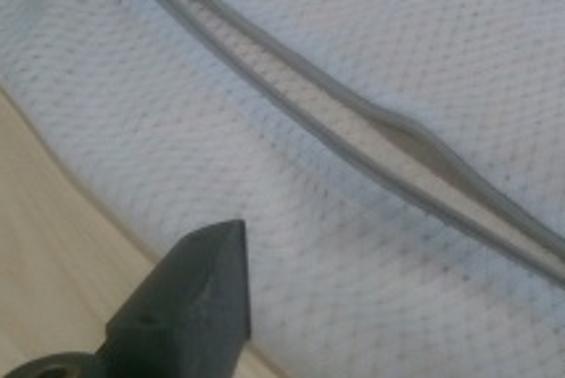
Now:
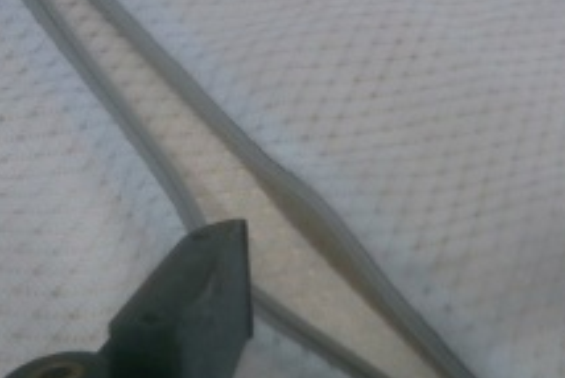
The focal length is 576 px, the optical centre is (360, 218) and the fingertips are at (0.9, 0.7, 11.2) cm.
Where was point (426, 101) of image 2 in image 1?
[486, 55]
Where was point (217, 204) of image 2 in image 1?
[345, 140]
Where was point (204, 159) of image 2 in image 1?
[330, 114]
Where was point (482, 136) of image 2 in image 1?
[533, 74]
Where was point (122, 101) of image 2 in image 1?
[265, 83]
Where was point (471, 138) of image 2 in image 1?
[524, 76]
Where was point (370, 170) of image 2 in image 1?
[453, 103]
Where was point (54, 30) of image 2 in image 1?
[210, 45]
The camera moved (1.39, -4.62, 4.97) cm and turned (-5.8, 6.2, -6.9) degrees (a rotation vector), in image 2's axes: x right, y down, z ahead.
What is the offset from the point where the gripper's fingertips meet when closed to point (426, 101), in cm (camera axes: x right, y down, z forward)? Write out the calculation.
Same point in image 1: (486, 55)
Lens distortion: small
With the camera's turn undone = (486, 55) rotated by (5.8, -6.2, 6.9) degrees = (447, 7)
Shift in y = 7 - 101 = -94 px
Pixels from centre = 7 - 218 = -211 px
Depth = (focal length * move down - pixels from centre * move ahead) / shift = (576 * (-4.62) - (-211) * 4.97) / (-94) = (-2661.12 - (-1048.67)) / (-94) = -1612.45 / (-94) = 17.2 cm
Right of the camera = (x - centre x) * depth / focal length = (426 - 360) * 17.2 / 576 = 2.0 cm
Down from the camera = (y - centre y) * depth / focal length = (101 - 218) * 17.2 / 576 = -3.5 cm
Offset = (right, down, depth) - fingertips = (2.0, -3.5, 17.2) - (0.9, 0.7, 11.2) = (1.1, -4.2, 6.0) cm
Between the fingers? no
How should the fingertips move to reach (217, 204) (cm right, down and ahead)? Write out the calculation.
Same point in image 1: (345, 140)
Lens distortion: small
With the camera's turn undone = (345, 140) rotated by (5.8, -6.2, 6.9) degrees = (295, 74)
Shift in y = 74 - 204 = -130 px
Pixels from centre = 74 - 218 = -144 px
Depth = (focal length * move down - pixels from centre * move ahead) / shift = (576 * (-4.62) - (-144) * 4.97) / (-130) = (-2661.12 - (-715.68)) / (-130) = -1945.44 / (-130) = 15.0 cm
Right of the camera = (x - centre x) * depth / focal length = (217 - 360) * 15.0 / 576 = -3.7 cm
Down from the camera = (y - centre y) * depth / focal length = (204 - 218) * 15.0 / 576 = -0.4 cm
Offset = (right, down, depth) - fingertips = (-3.7, -0.4, 15.0) - (0.9, 0.7, 11.2) = (-4.6, -1.1, 3.8) cm
Between the fingers? no
